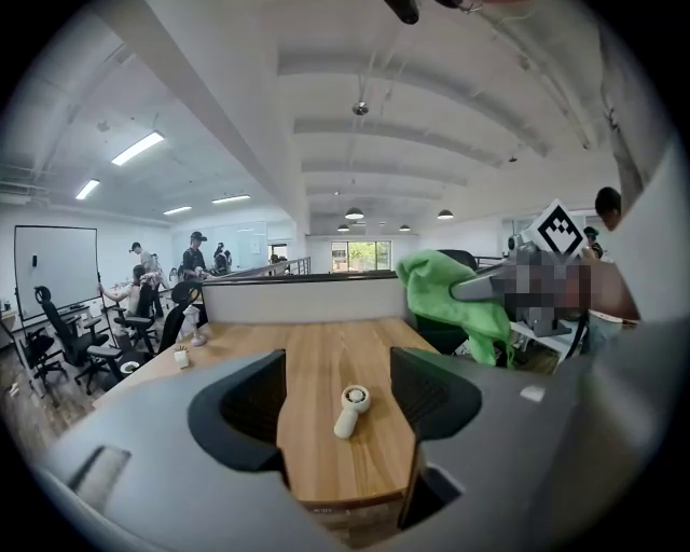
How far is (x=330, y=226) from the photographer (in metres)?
5.927

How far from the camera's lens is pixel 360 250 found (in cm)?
591.3

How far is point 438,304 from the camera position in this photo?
0.198 m

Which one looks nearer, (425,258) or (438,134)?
(425,258)

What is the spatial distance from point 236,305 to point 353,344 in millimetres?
712

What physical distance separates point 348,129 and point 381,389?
3933 millimetres

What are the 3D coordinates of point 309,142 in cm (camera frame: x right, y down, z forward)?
(-69.0, -289.5, 299.9)

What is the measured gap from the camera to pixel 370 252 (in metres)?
5.951

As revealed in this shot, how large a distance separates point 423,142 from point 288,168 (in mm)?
3015

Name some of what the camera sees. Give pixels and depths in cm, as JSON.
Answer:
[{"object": "fan", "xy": [348, 410], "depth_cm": 31.1}]

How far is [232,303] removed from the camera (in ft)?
2.819

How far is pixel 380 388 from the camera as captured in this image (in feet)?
1.346

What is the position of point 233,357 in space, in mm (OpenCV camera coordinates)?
(-433, 340, 540)

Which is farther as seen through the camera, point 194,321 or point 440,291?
point 194,321

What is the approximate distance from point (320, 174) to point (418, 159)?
2777 millimetres

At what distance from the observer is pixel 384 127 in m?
2.635

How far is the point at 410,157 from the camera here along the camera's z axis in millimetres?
3654

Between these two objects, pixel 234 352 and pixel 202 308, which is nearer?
pixel 234 352
